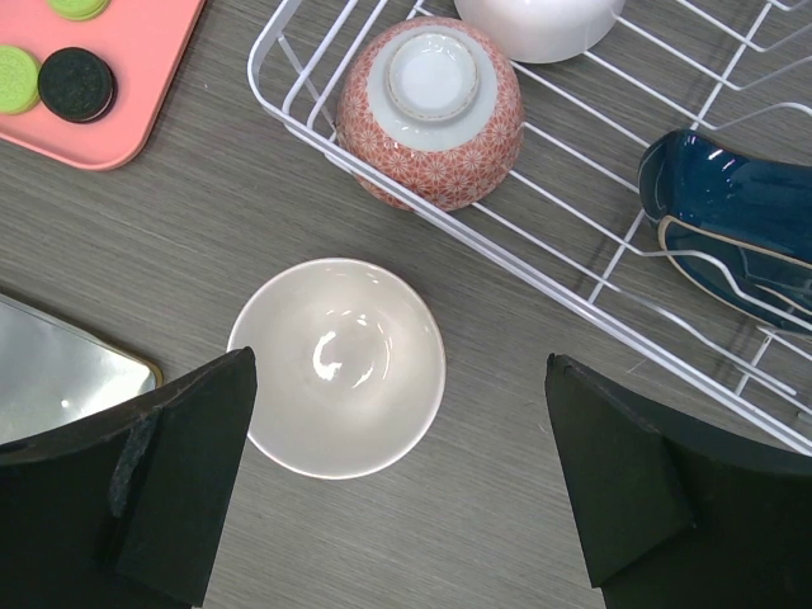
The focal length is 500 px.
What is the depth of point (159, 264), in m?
0.325
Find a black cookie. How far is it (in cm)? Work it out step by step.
Position in the image: (78, 83)
Edge pixels: (48, 57), (104, 113)
Size in pixels = sqrt((104 - 48)^2 + (113 - 57)^2) = 79 px
Physical size: about 5.0 cm
Distance from the camera = focal length * physical size / size in pixels = 500 * 5.0 / 79 = 31.6 cm
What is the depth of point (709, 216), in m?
0.220
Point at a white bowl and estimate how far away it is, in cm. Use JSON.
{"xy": [345, 341], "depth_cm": 31.7}
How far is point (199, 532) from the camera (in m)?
0.110
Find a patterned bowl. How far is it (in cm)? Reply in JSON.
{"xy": [429, 107], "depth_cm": 25.6}
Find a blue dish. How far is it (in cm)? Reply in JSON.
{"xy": [717, 202], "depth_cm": 21.5}
